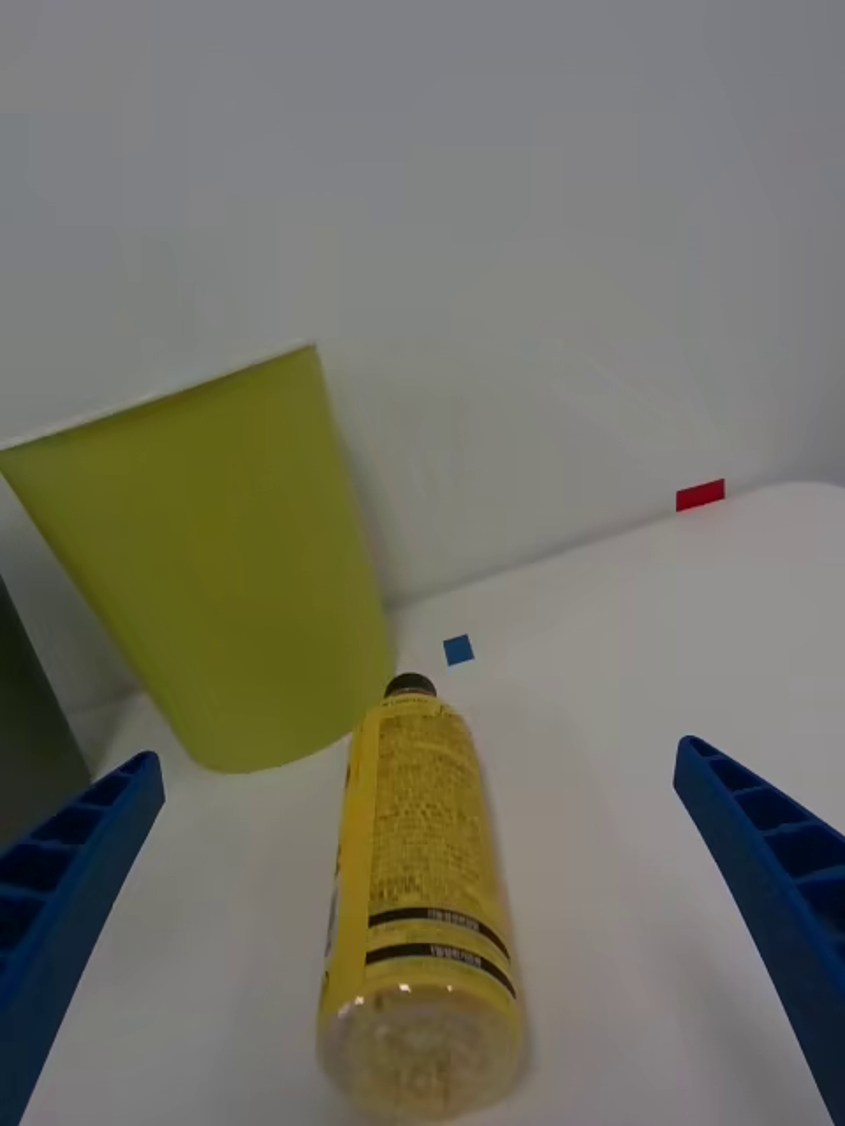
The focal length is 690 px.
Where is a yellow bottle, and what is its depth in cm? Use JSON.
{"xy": [421, 987], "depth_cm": 19.5}
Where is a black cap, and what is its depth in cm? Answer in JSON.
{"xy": [405, 681], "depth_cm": 37.6}
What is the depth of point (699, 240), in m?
0.516
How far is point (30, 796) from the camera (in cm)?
40.9
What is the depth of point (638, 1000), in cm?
23.6
